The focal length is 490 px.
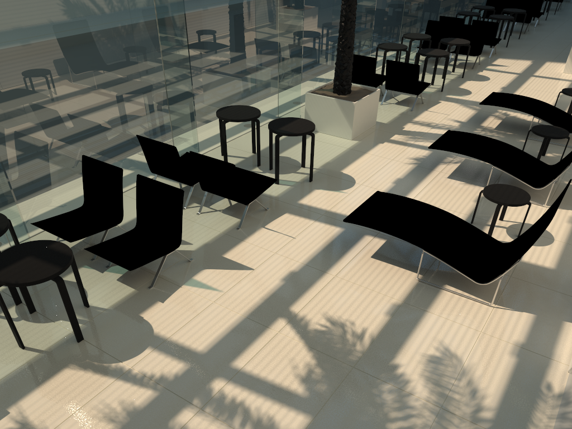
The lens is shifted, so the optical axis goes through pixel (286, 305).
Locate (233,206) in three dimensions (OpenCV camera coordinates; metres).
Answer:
(-0.72, -1.36, 6.71)

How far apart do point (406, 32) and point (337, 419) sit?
40.0 feet

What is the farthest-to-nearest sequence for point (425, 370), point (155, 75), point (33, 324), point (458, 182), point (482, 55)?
1. point (482, 55)
2. point (458, 182)
3. point (155, 75)
4. point (33, 324)
5. point (425, 370)

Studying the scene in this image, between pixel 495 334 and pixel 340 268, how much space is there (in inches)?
70.8

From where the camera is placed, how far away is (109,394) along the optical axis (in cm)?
411

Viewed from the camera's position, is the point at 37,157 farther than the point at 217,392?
Yes

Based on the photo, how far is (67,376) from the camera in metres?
4.26

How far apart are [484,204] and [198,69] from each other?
15.3ft

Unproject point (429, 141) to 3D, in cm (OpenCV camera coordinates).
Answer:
(256, -291, 868)

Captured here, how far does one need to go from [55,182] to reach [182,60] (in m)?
2.34

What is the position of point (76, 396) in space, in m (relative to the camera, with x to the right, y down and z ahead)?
(-1.76, 0.77, 4.10)

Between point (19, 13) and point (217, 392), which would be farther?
point (19, 13)

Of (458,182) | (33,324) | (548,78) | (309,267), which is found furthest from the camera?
(548,78)

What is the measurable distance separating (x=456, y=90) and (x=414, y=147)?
12.7 ft

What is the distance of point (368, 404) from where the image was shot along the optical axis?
4070 mm

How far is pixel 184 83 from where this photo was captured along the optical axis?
6709 millimetres

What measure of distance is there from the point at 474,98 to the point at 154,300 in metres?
9.09

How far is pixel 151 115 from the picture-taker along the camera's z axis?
6.90 m

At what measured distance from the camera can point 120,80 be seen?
627 cm

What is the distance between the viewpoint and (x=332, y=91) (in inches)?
348

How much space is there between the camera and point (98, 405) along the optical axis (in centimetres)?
403

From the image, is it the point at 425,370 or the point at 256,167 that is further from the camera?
the point at 256,167

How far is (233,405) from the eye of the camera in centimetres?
405
